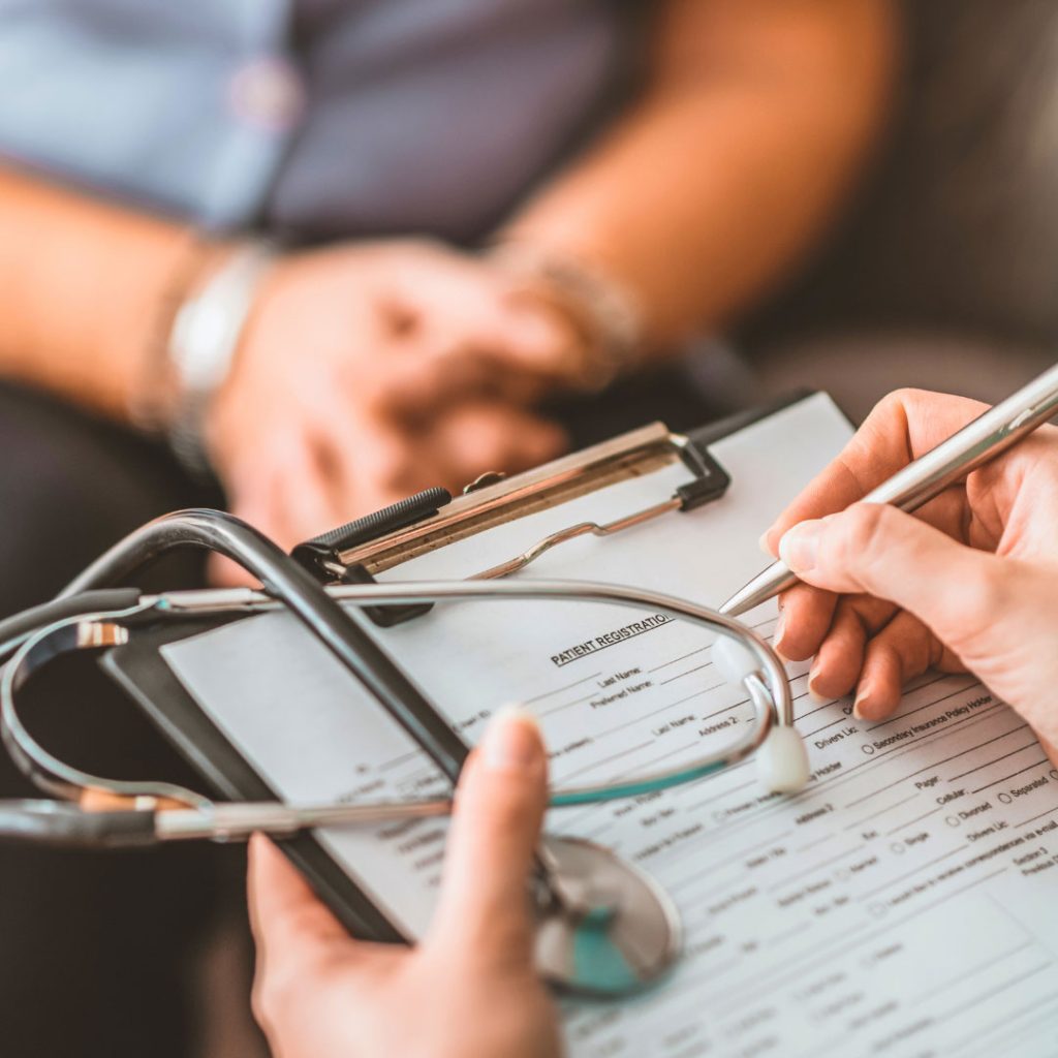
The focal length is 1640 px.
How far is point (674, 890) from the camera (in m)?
0.456
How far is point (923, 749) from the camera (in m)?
0.500
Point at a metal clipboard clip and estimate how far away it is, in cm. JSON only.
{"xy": [510, 504], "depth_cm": 52.7}
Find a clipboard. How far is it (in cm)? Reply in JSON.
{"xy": [391, 550], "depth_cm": 50.8}
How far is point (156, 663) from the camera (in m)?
0.476
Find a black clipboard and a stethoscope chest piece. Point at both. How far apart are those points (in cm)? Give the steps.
Black clipboard: at (237, 772), depth ≈ 45.7 cm
Stethoscope chest piece: at (602, 922), depth ≈ 44.1 cm
Gap across the image ≈ 10.8 cm
Depth gap = 45.7 - 44.1 = 1.6 cm
Total distance = √(gap across the image² + depth gap²) = √(10.8² + 1.6²) = 10.9 cm
